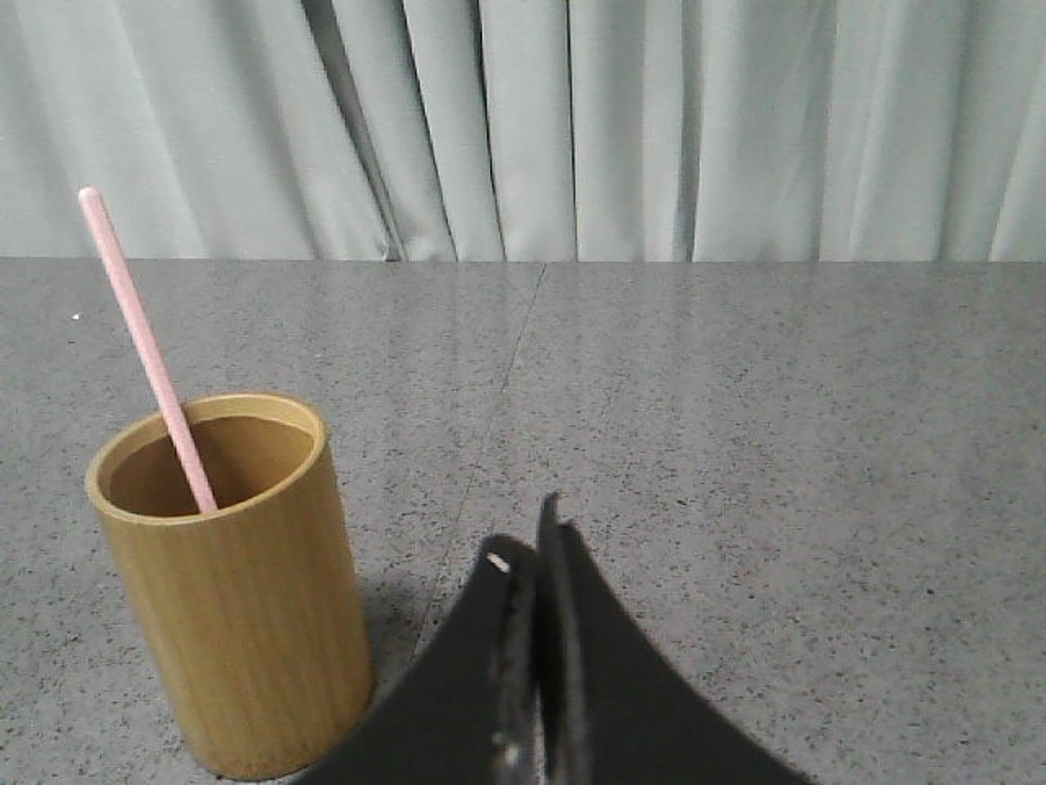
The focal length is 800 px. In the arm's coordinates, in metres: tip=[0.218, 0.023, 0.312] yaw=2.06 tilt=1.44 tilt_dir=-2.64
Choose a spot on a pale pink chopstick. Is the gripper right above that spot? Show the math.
Pale pink chopstick: pixel (92, 205)
Going straight down, the gripper lands: below the picture
Offset right in the picture ≈ -0.162 m
Offset up in the picture ≈ 0.209 m
Picture right, in the arm's axes = (cos(yaw), sin(yaw)) = (cos(2.06), sin(2.06)) = (-0.470, 0.883)
Picture up, in the arm's axes = (-sin(yaw), cos(yaw)) = (-0.883, -0.470)
Move = offset right × picture right + offset up × picture up = -0.162 × (-0.470, 0.883) + 0.209 × (-0.883, -0.470) = (-0.108, -0.241) m
New position = tip + move = (0.218, 0.023) + (-0.108, -0.241) = (0.110, -0.218) m
Distance to move = √((-0.108)² + (-0.241)²) = 0.264 m
Lined up (within 0.02 m)? 0.264 ≥ 0.02, so no
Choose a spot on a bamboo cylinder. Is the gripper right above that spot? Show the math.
Bamboo cylinder: pixel (241, 592)
Going straight down, the gripper lands: below the picture
Offset right in the picture ≈ -0.107 m
Offset up in the picture ≈ 0.118 m
Picture right, in the arm's axes = (cos(yaw), sin(yaw)) = (cos(2.06), sin(2.06)) = (-0.470, 0.883)
Picture up, in the arm's axes = (-sin(yaw), cos(yaw)) = (-0.883, -0.470)
Move = offset right × picture right + offset up × picture up = -0.107 × (-0.470, 0.883) + 0.118 × (-0.883, -0.470) = (-0.054, -0.150) m
New position = tip + move = (0.218, 0.023) + (-0.054, -0.150) = (0.164, -0.127) m
Distance to move = √((-0.054)² + (-0.150)²) = 0.159 m
Lined up (within 0.02 m)? 0.159 ≥ 0.02, so no
